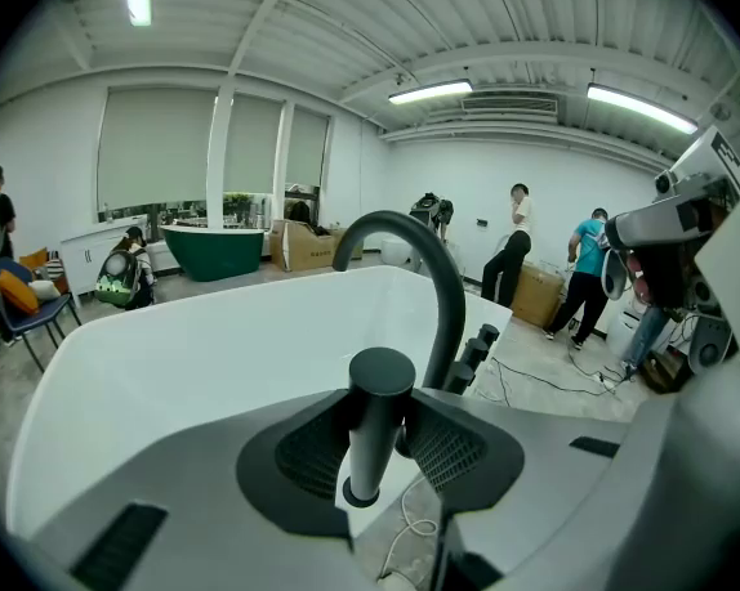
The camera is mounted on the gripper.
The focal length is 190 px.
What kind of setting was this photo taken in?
It was taken indoors, in a white-walled room with bathtubs and cardboard boxes on the floor.
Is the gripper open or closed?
Partly closed, around a cylindrical object
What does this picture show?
A gripper's dark-padded jaws are around a dark cylindrical object beside a white bathtub with a dark curved faucet, while several people stand or crouch around the room behind it.
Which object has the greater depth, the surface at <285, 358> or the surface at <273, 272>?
The surface at <273, 272>.
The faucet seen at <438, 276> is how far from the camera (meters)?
Approximately 0.16 metres.
